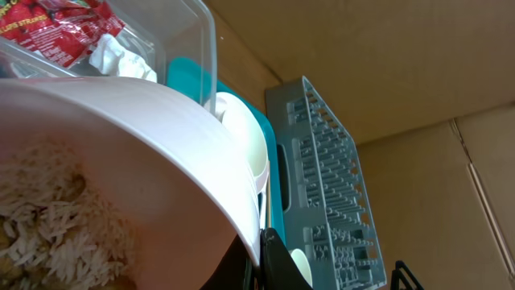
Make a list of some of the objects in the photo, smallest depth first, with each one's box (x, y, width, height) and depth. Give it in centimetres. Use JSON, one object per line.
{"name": "red candy packet", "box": [0, 0, 125, 68], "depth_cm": 24.8}
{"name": "white crumpled tissue", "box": [89, 34, 68, 48], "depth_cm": 26.0}
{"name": "clear plastic container", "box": [0, 0, 216, 112], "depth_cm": 34.6}
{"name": "teal tray", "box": [167, 58, 119, 186], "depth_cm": 40.6}
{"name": "white cup", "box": [215, 92, 55, 137], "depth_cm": 49.7}
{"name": "gray dish rack", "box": [266, 77, 120, 213], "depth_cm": 64.8}

